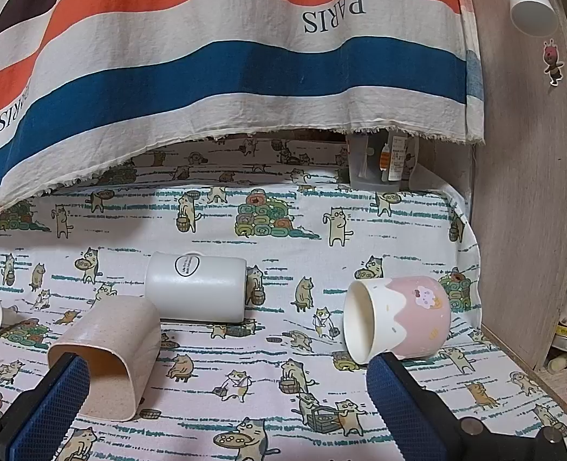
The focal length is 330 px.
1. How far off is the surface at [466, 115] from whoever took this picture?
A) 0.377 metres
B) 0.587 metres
A) 0.377 metres
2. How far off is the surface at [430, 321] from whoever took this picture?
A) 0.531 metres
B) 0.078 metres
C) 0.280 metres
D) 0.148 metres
C) 0.280 metres
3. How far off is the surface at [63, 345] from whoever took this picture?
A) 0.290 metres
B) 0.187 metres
B) 0.187 metres
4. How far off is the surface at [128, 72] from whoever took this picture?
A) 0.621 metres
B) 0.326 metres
B) 0.326 metres
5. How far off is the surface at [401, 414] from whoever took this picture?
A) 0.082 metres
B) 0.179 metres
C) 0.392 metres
A) 0.082 metres
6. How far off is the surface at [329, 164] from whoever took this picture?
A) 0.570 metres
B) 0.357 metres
A) 0.570 metres
